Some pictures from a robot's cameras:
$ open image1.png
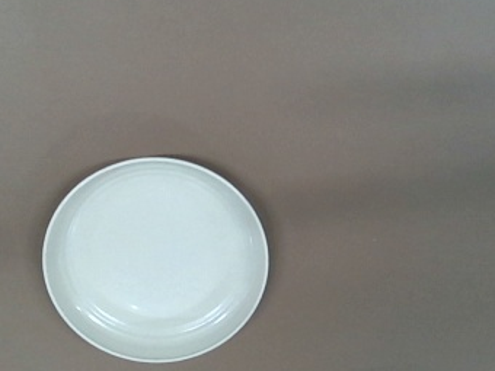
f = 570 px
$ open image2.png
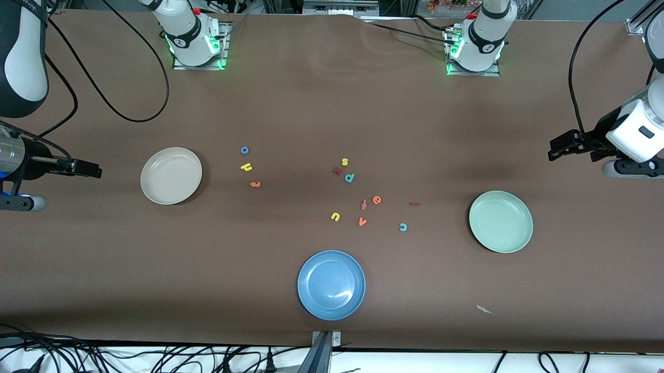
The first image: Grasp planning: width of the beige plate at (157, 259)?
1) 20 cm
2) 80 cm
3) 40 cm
1

